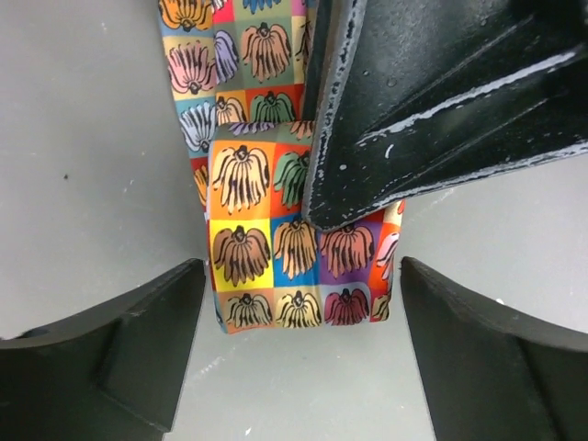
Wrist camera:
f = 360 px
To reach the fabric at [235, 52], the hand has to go left.
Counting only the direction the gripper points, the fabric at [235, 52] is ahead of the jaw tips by 5.0 centimetres.
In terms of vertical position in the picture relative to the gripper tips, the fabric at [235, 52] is further up.
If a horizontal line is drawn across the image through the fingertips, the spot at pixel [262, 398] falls below it.
